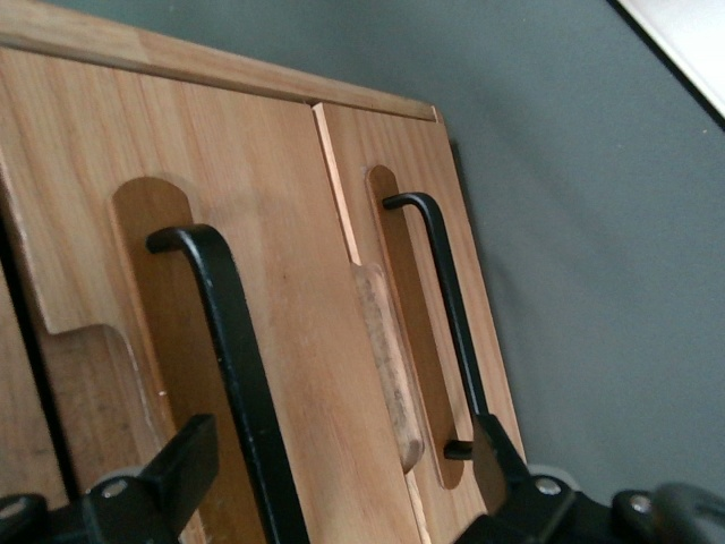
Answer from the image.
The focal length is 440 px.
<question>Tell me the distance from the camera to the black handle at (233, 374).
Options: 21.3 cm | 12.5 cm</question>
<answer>12.5 cm</answer>
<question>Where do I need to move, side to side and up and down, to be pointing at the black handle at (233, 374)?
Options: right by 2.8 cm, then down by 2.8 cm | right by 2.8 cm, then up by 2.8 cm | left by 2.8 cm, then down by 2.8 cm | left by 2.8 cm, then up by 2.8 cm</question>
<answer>left by 2.8 cm, then up by 2.8 cm</answer>
